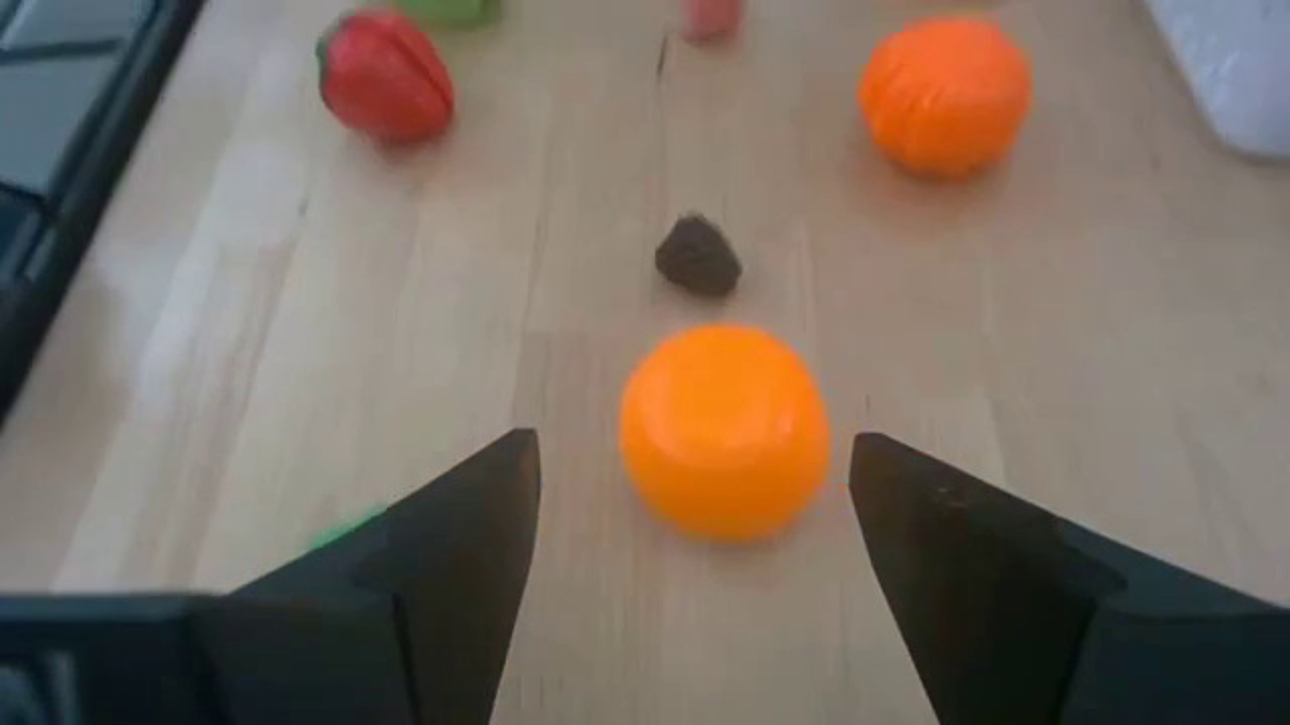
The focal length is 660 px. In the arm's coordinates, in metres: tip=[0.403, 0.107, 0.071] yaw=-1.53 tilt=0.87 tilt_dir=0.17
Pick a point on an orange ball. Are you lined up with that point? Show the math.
Orange ball: pixel (724, 431)
Where the gripper would land if it went straight down: (721, 534)
Gap right in the image ≈ 0.003 m
Gap up in the image ≈ 0.019 m
Image right, in the arm's axes = (cos(yaw), sin(yaw)) = (cos(-1.53), sin(-1.53)) = (0.041, -0.999)
Image up, in the arm's axes = (-sin(yaw), cos(yaw)) = (0.999, 0.041)
Move = gap right × image right + gap up × image up = 0.003 × (0.041, -0.999) + 0.019 × (0.999, 0.041) = (0.019, -0.002) m
Target = tip + move = (0.403, 0.107) + (0.019, -0.002) = (0.422, 0.105) m
Length of the move = √(0.019² + (-0.002)²) = 0.019 m
Lined up (within 0.02 m)? 0.019 < 0.02, so yes
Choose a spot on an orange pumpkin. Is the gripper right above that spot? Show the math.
Orange pumpkin: pixel (944, 91)
Where the gripper would land if it went straight down: (721, 534)
Gap right in the image ≈ 0.074 m
Gap up in the image ≈ 0.128 m
Image right, in the arm's axes = (cos(yaw), sin(yaw)) = (cos(-1.53), sin(-1.53)) = (0.041, -0.999)
Image up, in the arm's axes = (-sin(yaw), cos(yaw)) = (0.999, 0.041)
Move = gap right × image right + gap up × image up = 0.074 × (0.041, -0.999) + 0.128 × (0.999, 0.041) = (0.131, -0.069) m
Target = tip + move = (0.403, 0.107) + (0.131, -0.069) = (0.534, 0.038) m
Length of the move = √(0.131² + (-0.069)²) = 0.148 m
Lined up (within 0.02 m)? 0.148 ≥ 0.02, so no
